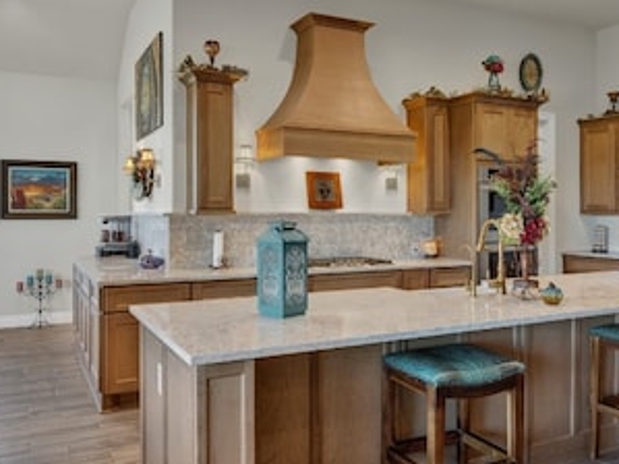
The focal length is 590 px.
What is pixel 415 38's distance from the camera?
5.83 metres

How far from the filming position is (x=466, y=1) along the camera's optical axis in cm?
603

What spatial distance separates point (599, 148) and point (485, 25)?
1.94m

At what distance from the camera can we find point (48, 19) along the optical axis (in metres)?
6.26

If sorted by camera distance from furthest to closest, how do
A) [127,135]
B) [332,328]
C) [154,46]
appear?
1. [127,135]
2. [154,46]
3. [332,328]

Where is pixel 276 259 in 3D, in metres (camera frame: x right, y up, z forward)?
(-0.14, -0.11, 2.53)

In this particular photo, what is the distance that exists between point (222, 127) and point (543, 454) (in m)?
3.18

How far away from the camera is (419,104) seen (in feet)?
18.7

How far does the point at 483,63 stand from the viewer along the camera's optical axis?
598 cm

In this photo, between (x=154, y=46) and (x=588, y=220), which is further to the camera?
(x=588, y=220)

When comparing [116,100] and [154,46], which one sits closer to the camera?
[154,46]

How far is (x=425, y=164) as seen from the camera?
5.66m

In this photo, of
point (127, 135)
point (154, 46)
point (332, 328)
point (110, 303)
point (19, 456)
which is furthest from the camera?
point (127, 135)

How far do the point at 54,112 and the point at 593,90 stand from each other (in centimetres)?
656

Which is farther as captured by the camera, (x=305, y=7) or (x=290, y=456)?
(x=305, y=7)

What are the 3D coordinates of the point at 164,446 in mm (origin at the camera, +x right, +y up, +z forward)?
(-594, -874, 2516)

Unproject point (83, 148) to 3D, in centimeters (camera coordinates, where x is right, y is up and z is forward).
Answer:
(-279, 106, 733)

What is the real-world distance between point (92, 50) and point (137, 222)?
225cm

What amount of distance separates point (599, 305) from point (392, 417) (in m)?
1.14

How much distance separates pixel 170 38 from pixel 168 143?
861 mm

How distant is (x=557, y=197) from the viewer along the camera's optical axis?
22.6 feet

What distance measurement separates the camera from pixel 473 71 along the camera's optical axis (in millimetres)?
6162

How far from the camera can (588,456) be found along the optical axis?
3.35 meters
